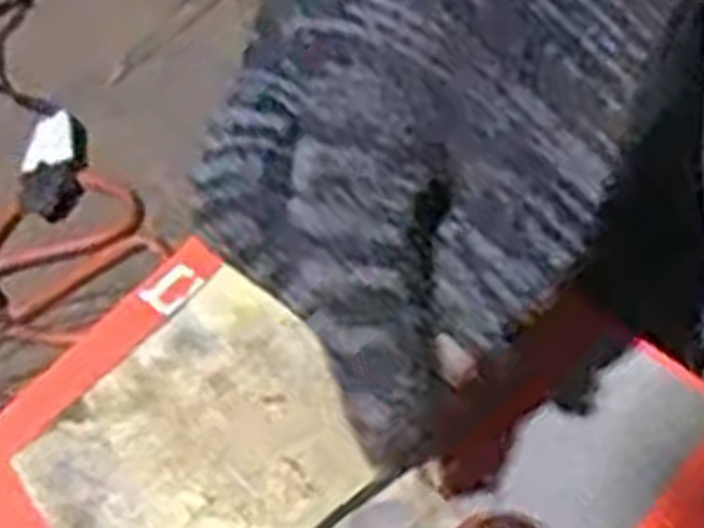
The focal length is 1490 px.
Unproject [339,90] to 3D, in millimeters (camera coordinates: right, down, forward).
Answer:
(-2, -31, 275)

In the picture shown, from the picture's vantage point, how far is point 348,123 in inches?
10.74

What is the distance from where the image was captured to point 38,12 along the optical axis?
2.998 ft

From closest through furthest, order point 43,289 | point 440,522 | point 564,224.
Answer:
point 564,224 → point 440,522 → point 43,289

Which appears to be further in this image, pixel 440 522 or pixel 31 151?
pixel 31 151

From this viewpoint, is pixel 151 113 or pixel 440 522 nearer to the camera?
pixel 440 522

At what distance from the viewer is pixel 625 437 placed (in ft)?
1.08

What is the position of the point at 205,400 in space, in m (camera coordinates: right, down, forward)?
(-0.033, 0.031, 0.336)

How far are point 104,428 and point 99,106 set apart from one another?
22.73 inches

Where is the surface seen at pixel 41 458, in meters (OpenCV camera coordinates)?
(-0.067, 0.042, 0.328)

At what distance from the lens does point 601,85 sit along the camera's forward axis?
0.944 feet

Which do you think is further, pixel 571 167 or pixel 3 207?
pixel 3 207

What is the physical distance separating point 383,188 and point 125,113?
633mm

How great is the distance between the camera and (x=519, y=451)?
1.070 ft

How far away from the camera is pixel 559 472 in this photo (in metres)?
0.33

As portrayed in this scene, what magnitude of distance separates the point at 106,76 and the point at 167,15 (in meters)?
0.05

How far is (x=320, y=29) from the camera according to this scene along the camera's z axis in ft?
0.92

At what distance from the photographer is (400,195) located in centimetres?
27.3

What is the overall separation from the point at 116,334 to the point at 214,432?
36mm

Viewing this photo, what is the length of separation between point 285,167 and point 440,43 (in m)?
0.04

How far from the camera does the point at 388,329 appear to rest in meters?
0.27

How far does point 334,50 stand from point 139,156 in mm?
613

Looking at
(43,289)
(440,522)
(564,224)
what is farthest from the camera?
(43,289)
